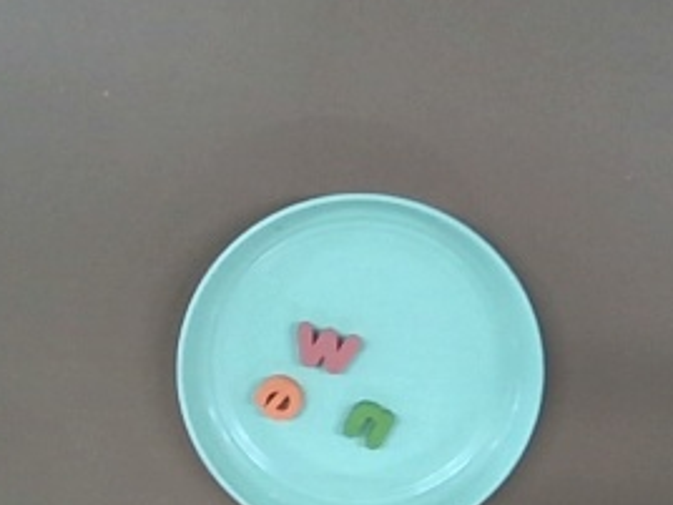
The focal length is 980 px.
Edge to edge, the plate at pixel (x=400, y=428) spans 20 centimetres.
